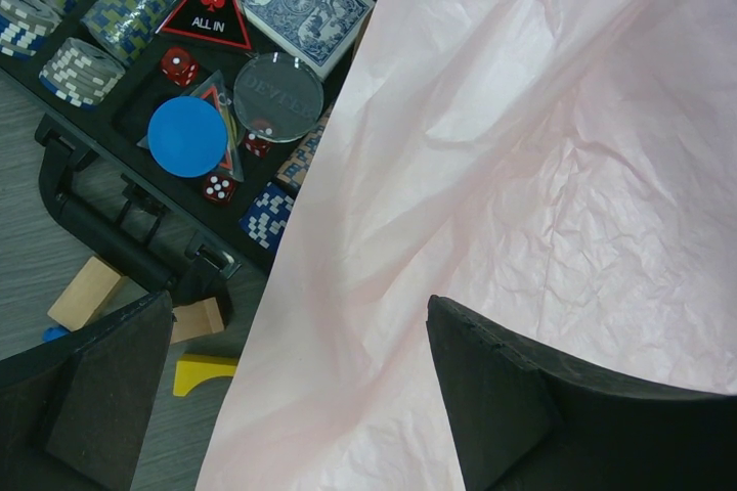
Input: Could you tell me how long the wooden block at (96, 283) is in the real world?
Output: roughly 2in
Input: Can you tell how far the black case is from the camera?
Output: roughly 11in
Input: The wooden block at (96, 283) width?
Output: roughly 1in
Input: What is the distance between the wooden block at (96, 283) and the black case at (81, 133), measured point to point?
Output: roughly 4in
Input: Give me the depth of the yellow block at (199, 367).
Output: roughly 12in
